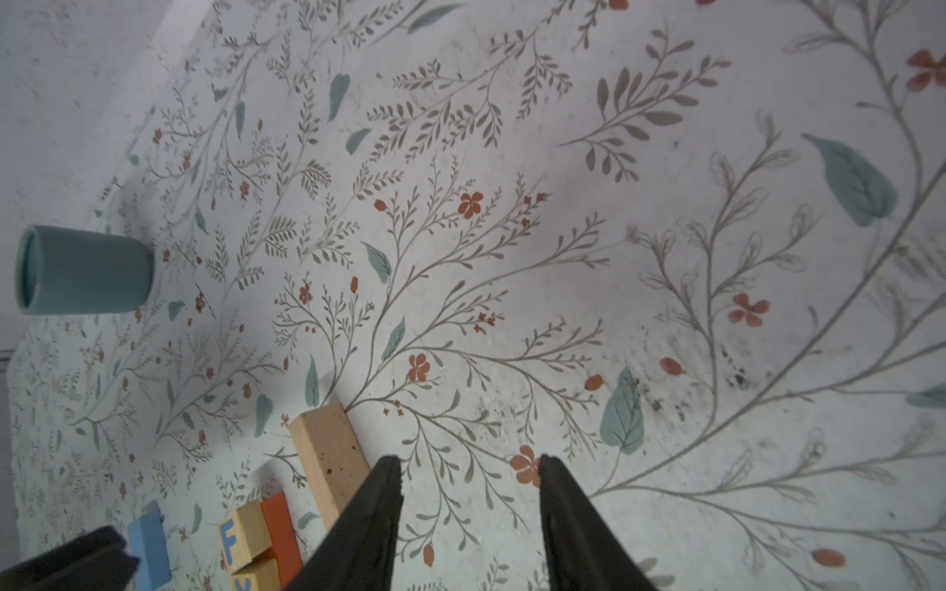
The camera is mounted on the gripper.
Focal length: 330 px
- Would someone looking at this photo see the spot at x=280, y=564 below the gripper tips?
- Yep.
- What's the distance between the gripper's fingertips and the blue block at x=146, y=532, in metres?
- 0.397 metres.
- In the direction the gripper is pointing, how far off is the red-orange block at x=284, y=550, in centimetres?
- 6.2 centimetres.
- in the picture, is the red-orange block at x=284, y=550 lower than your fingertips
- Yep.
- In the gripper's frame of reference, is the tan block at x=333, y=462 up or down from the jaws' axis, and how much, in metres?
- 0.082 metres down.
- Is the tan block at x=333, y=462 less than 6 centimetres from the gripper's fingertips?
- Nope.
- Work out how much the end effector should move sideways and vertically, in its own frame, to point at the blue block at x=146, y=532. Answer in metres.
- 0.296 metres left / 0.238 metres down.
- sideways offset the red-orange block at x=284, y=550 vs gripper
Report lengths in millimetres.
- 123 millimetres left.
